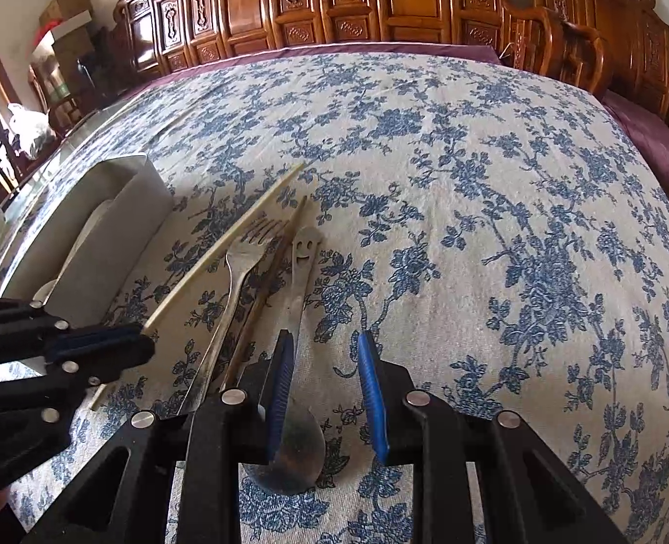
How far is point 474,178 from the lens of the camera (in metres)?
0.21

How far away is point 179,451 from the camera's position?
0.06 meters

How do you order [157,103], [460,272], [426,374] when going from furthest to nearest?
1. [157,103]
2. [460,272]
3. [426,374]

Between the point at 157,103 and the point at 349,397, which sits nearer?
the point at 349,397

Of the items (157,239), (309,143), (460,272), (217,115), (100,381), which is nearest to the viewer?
(100,381)

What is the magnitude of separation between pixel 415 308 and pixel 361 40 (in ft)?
3.80

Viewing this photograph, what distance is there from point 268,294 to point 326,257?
1.68 inches

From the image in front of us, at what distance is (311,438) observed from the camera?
0.386 feet

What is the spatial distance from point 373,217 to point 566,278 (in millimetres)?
142

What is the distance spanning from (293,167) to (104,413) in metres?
0.24

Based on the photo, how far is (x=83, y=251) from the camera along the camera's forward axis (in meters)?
0.16

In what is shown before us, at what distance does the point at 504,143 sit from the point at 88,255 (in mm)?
371

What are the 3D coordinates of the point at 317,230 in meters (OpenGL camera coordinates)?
(-0.012, 0.028, -0.204)

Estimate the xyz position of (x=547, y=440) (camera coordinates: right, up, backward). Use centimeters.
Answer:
(10.9, -8.6, -10.7)

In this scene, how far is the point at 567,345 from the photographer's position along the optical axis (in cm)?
13.2

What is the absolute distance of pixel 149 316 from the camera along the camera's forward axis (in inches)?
7.17

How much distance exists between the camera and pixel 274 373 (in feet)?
0.30

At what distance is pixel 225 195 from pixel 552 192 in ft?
0.92

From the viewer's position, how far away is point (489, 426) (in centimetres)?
6.6

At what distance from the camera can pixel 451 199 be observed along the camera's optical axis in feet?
0.67

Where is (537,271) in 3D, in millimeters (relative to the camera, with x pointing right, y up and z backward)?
(131, 0, -162)

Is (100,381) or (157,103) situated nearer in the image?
(100,381)

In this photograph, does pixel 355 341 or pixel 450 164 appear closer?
pixel 355 341
